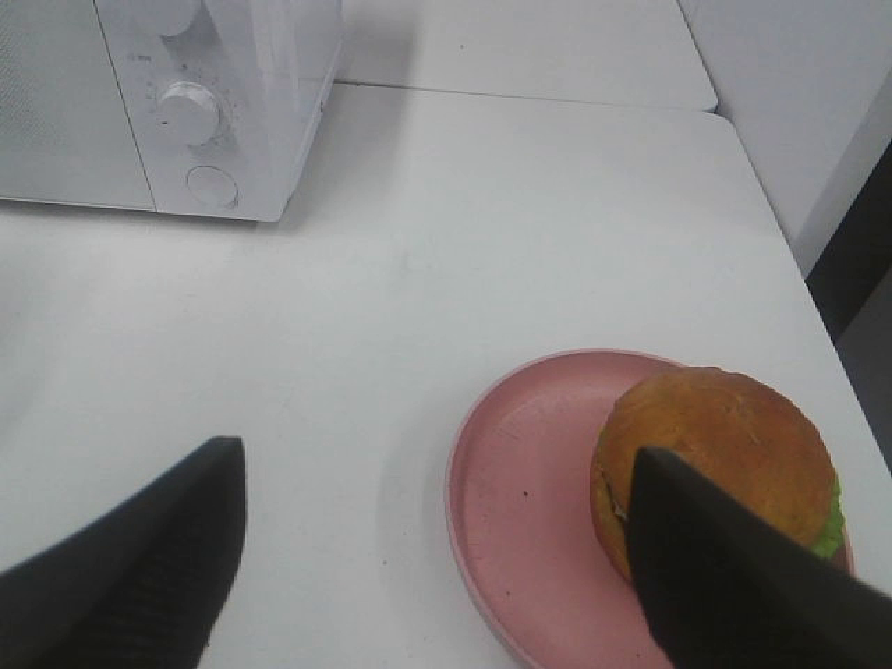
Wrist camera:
What is the projected distance from the fingertips to the burger at <726, 446> along the approach direction in mm? Roughly is fine. Tell me briefly.
Roughly 157 mm ahead of the tips.

Compute the distance between the fingertips and the round pink plate at <523, 503>. Measure in mm. Roughly is fine. Tell me briefly.
roughly 279 mm

Is the burger at <726, 446> sitting left or right of the fingertips? Tell me briefly.
From what I can see, right.

